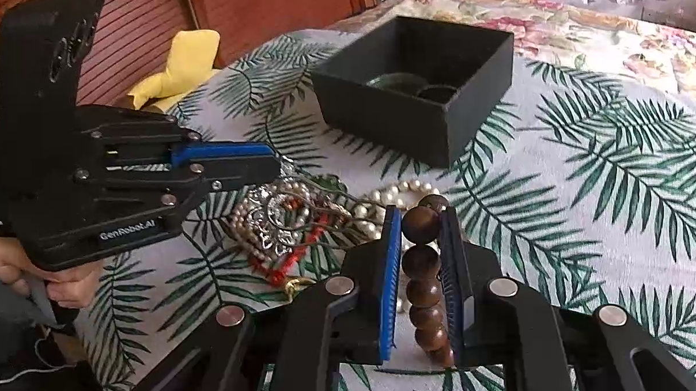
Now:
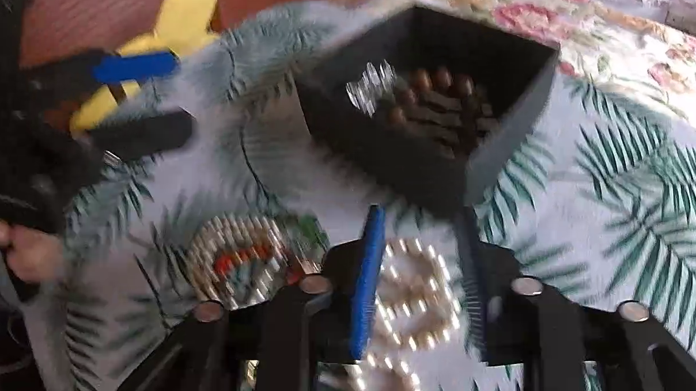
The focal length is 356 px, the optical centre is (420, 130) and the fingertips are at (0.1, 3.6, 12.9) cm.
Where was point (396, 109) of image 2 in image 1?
[391, 90]
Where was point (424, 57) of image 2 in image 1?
[412, 60]
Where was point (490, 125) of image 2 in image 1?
[462, 84]
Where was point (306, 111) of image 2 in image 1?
[321, 100]
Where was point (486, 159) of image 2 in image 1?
[461, 111]
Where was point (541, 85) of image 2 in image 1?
[502, 60]
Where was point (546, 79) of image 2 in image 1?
[505, 56]
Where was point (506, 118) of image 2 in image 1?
[474, 76]
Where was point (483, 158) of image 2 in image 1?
[459, 109]
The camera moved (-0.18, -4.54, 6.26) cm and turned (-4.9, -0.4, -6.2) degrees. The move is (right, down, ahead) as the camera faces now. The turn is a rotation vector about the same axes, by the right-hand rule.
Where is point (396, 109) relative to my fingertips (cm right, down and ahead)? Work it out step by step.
Same point in image 1: (391, 90)
Lens distortion: small
Corrected for the turn = (391, 90) rotated by (4.9, 0.4, 6.2) degrees = (399, 56)
Shift in y = 56 − 109 = -53 px
Pixels from centre = 56 − 130 = -74 px
Depth = (focal length × move down − pixels from centre × move ahead) / shift = (356 × (-4.54) − (-74) × 6.26) / (-53) = (-1616.24 − (-463.24)) / (-53) = -1153 / (-53) = 21.8 cm
Right of the camera = (x − centre x) × depth / focal length = (396 − 420) × 21.8 / 356 = -1.5 cm
Down from the camera = (y − centre y) × depth / focal length = (109 − 130) × 21.8 / 356 = -1.3 cm
Offset = (right, down, depth) − fingertips = (-1.5, -1.3, 21.8) − (0.1, 3.6, 12.9) = (-1.6, -4.9, 8.9) cm
Between the fingers? no
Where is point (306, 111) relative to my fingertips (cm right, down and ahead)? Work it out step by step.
Same point in image 1: (321, 100)
Lens distortion: small
Corrected for the turn = (321, 100) rotated by (4.9, 0.4, 6.2) degrees = (328, 59)
Shift in y = 59 − 111 = -52 px
Pixels from centre = 59 − 130 = -71 px
Depth = (focal length × move down − pixels from centre × move ahead) / shift = (356 × (-4.54) − (-71) × 6.26) / (-52) = (-1616.24 − (-444.46)) / (-52) = -1171.78 / (-52) = 22.5 cm
Right of the camera ≈ -7.4 cm
Down from the camera ≈ -1.3 cm
Offset = (right, down, depth) − fingertips = (-7.4, -1.3, 22.5) − (0.1, 3.6, 12.9) = (-7.5, -4.9, 9.6) cm
Between the fingers? no
